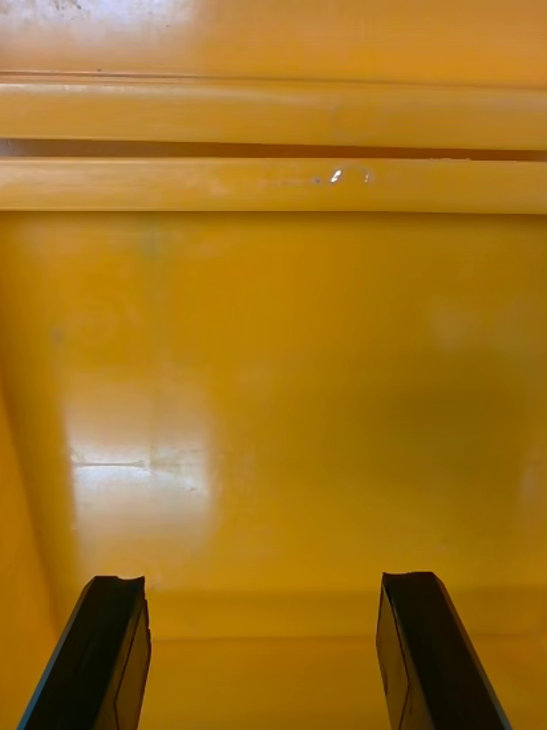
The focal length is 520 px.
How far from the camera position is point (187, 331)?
23.5 centimetres

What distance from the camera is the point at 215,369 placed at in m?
0.244

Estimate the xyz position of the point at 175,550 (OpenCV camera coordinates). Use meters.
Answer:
(-0.054, 0.103, 0.292)

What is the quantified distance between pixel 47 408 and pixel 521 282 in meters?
0.227

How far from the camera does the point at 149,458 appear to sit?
0.868ft

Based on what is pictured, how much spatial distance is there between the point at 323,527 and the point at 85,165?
0.218 metres

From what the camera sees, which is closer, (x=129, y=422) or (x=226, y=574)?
(x=129, y=422)

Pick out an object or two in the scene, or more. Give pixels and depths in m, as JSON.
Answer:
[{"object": "bare yellow bin", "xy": [283, 372], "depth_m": 0.245}]

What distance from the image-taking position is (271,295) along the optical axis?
0.749 feet

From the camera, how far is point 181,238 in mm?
217

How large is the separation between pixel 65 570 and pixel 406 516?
0.193 metres

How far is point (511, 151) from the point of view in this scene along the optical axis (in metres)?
0.148

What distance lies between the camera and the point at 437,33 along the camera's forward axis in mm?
187

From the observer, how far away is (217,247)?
21.9 cm

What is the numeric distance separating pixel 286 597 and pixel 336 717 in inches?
2.56

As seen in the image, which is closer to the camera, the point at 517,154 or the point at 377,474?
the point at 517,154

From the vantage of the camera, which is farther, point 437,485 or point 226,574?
point 226,574

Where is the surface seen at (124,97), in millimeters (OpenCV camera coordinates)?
(-40, -72, 137)
